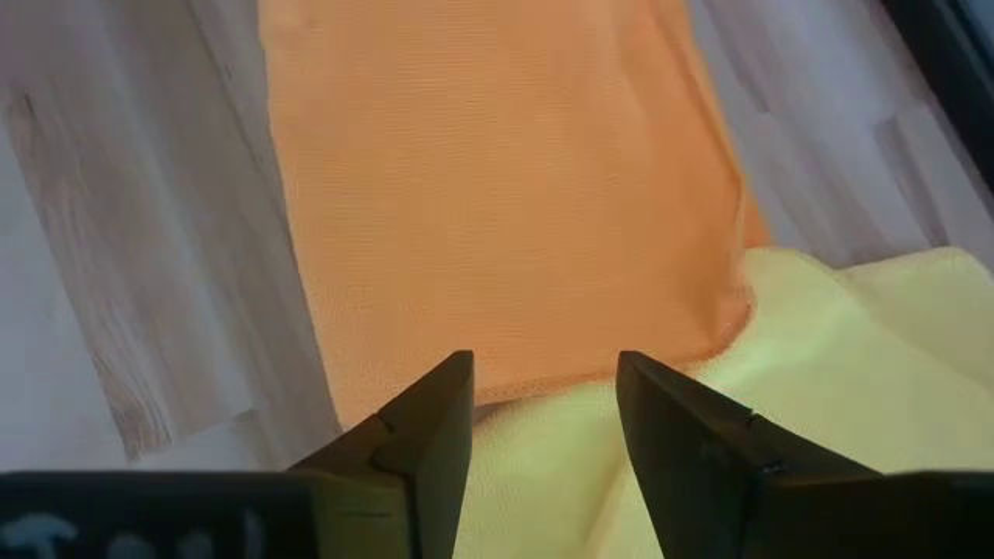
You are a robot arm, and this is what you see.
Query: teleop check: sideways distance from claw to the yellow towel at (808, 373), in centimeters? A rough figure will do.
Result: Right: 12 cm.
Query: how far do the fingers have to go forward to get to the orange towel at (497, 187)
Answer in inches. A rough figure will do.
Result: 5 in.
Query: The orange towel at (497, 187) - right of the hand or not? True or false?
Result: False.
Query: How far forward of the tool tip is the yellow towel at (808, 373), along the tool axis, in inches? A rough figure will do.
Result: 3 in.
